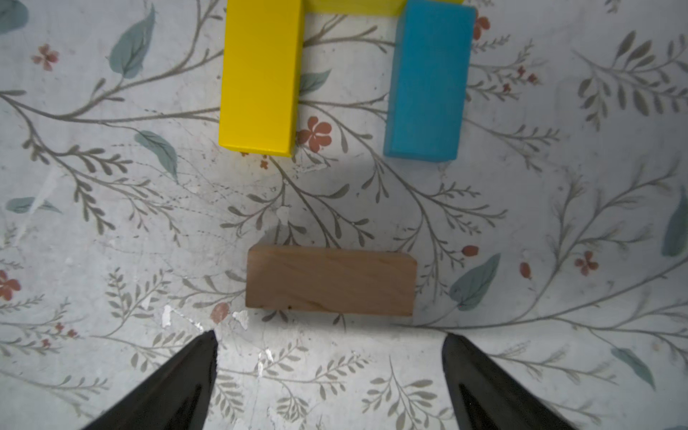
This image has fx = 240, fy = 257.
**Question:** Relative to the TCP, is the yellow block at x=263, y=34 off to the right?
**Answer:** No.

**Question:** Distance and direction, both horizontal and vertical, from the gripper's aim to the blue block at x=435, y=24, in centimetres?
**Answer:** Right by 4.2 cm, up by 10.8 cm.

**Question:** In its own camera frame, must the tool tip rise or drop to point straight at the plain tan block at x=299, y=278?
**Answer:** Up.

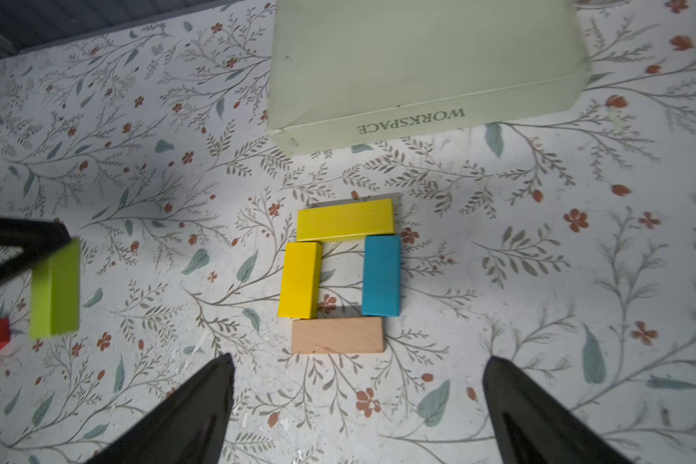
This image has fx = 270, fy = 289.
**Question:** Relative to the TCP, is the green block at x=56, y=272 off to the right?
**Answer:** No.

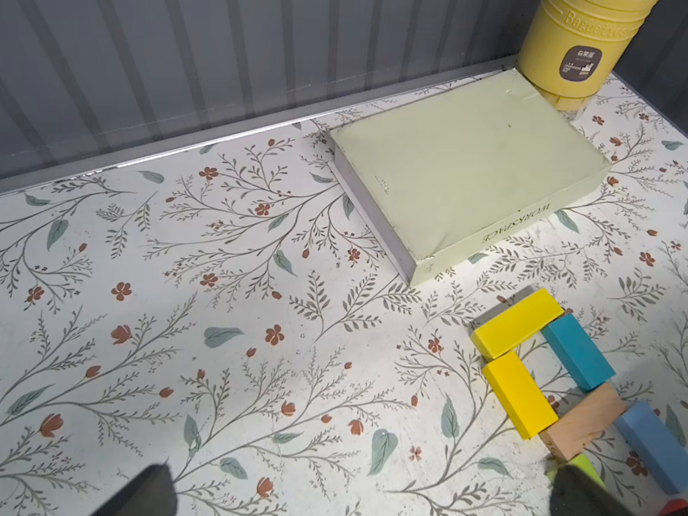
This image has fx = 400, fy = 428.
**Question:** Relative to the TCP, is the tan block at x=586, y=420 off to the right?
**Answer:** Yes.

